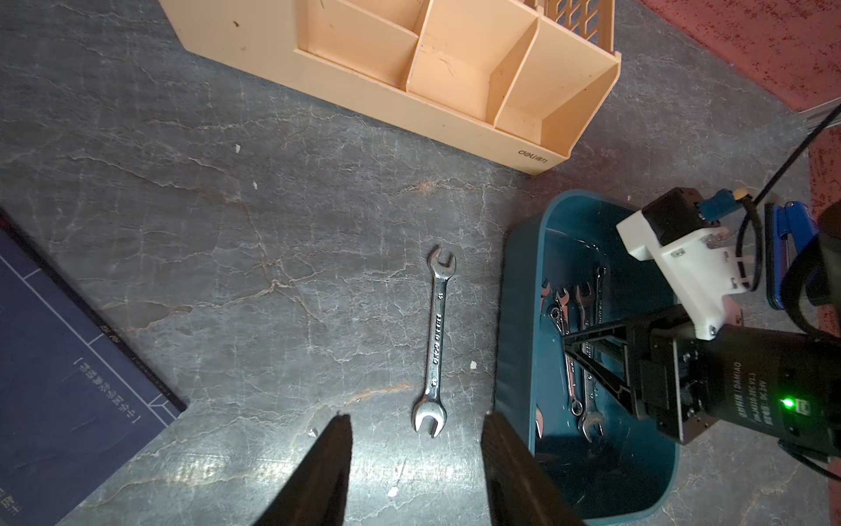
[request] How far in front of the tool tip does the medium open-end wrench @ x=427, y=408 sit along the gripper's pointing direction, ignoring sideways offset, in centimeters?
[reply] approx. 10.8 centimeters
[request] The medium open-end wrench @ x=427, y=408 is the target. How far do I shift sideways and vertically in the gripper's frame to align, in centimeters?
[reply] right 0.9 centimeters, then down 12.9 centimeters
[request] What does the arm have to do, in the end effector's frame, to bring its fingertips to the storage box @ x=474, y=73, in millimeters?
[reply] right 52 millimeters, then up 109 millimeters, then forward 248 millimeters
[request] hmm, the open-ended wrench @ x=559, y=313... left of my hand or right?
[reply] right
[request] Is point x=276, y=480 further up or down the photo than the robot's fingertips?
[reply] down
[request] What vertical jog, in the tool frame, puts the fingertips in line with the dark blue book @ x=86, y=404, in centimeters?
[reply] down 6.3 centimeters
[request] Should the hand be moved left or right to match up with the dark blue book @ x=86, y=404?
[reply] left
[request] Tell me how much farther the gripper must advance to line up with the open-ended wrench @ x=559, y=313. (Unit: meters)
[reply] approx. 0.188 meters
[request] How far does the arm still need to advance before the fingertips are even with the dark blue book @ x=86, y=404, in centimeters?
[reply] approx. 5.8 centimeters
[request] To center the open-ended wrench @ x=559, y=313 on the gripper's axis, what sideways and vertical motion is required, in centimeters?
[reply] right 14.7 centimeters, then down 9.6 centimeters
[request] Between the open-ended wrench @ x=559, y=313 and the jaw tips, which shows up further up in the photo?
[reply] the open-ended wrench @ x=559, y=313
